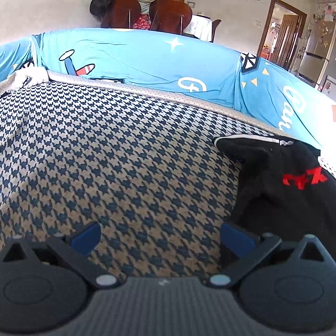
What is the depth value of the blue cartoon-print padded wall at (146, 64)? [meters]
around 0.48 meters

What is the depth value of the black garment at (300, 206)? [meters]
around 0.25 meters

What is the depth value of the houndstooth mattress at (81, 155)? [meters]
around 0.29 meters

